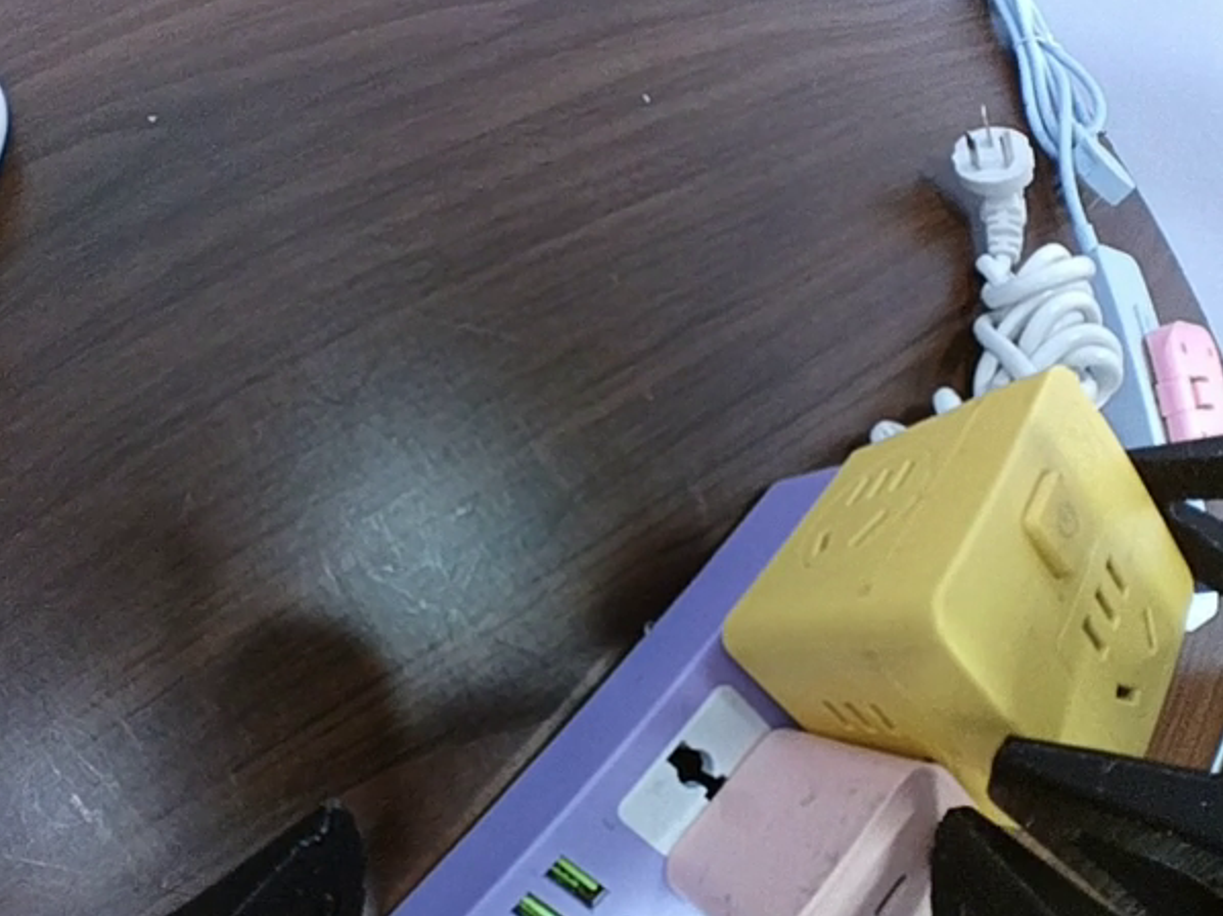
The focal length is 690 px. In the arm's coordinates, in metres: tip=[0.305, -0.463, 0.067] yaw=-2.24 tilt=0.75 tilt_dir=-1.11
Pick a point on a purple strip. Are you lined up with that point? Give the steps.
Purple strip: at (581, 806)
Going straight down, the gripper lands at: (590, 818)
Offset right in the image ≈ -0.002 m
Offset up in the image ≈ 0.002 m
Image right, in the arm's axes = (cos(yaw), sin(yaw)) = (cos(-2.24), sin(-2.24)) = (-0.620, -0.784)
Image up, in the arm's axes = (-sin(yaw), cos(yaw)) = (0.784, -0.620)
Move = offset right × image right + offset up × image up = -0.002 × (-0.620, -0.784) + 0.002 × (0.784, -0.620) = (0.003, 0.000) m
New position = tip + move = (0.305, -0.463) + (0.003, 0.000) = (0.308, -0.463) m
Length of the move = √(0.003² + 0.000²) = 0.003 m
Lined up (within 0.02 m)? 0.003 < 0.02, so yes
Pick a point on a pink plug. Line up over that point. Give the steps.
Pink plug: at (817, 872)
Going straight down, the gripper lands at: (590, 818)
Offset right in the image ≈ 0.023 m
Offset up in the image ≈ -0.003 m
Image right, in the arm's axes = (cos(yaw), sin(yaw)) = (cos(-2.24), sin(-2.24)) = (-0.620, -0.784)
Image up, in the arm's axes = (-sin(yaw), cos(yaw)) = (0.784, -0.620)
Move = offset right × image right + offset up × image up = 0.023 × (-0.620, -0.784) + (-0.003) × (0.784, -0.620) = (-0.017, -0.016) m
New position = tip + move = (0.305, -0.463) + (-0.017, -0.016) = (0.288, -0.479) m
Length of the move = √((-0.017)² + (-0.016)²) = 0.023 m
Lined up to begin with (within 0.02 m)? 0.023 ≥ 0.02, so no
